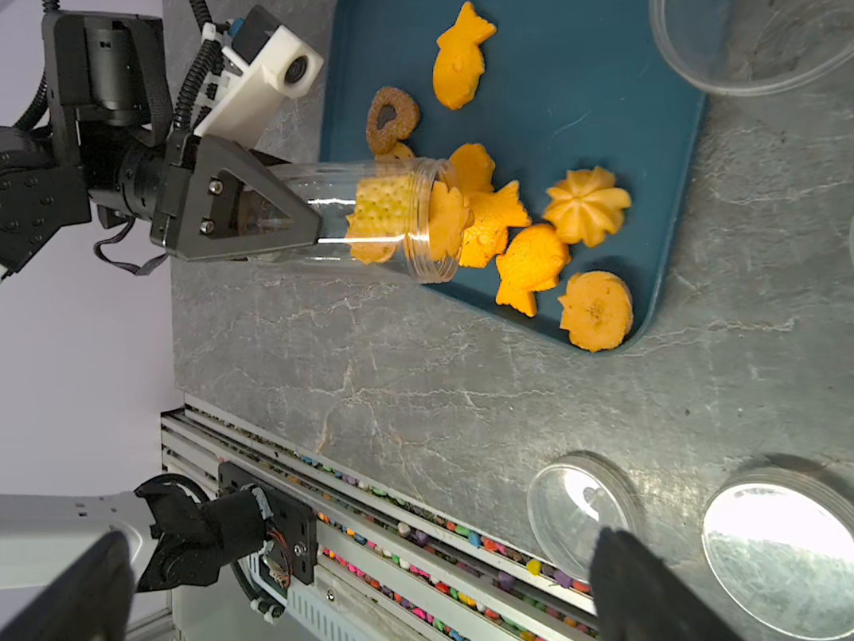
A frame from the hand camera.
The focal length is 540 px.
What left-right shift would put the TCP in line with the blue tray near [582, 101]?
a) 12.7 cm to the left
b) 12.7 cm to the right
b
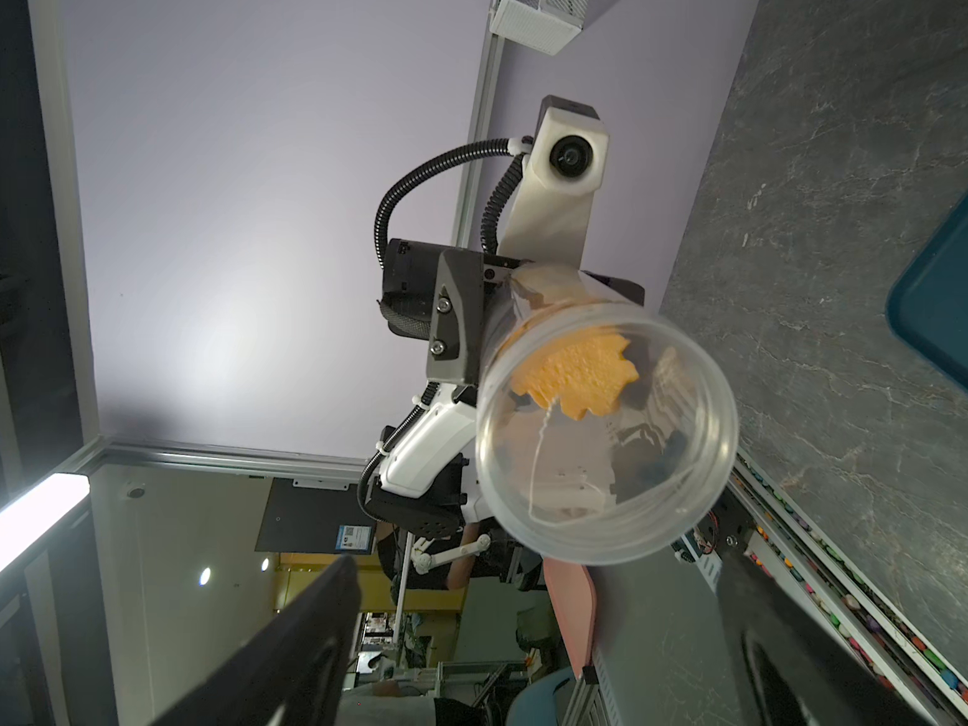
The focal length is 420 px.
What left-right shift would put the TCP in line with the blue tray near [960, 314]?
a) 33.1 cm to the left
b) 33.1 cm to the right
b
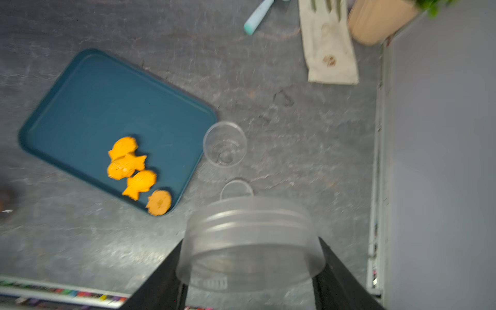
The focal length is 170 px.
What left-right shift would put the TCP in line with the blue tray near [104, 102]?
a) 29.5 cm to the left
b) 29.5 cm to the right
a
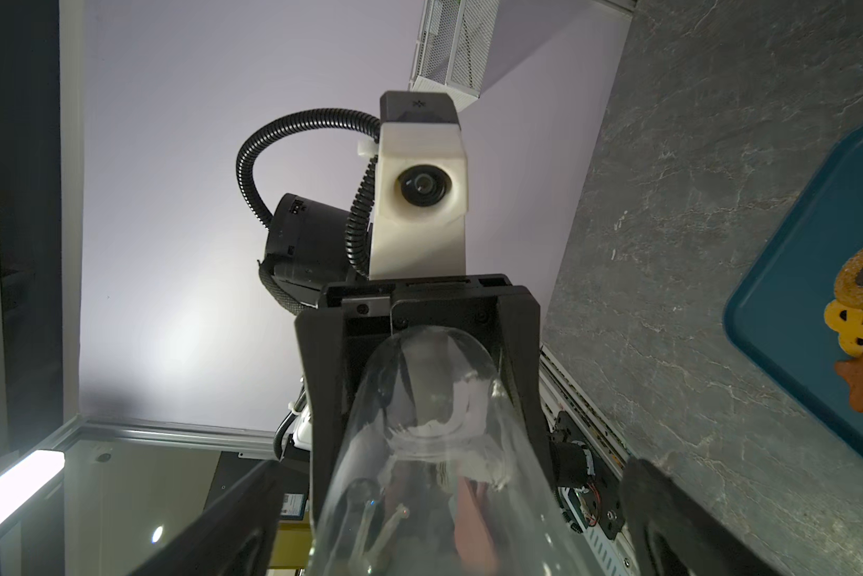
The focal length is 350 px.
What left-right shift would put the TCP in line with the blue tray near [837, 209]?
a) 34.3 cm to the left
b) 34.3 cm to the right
b
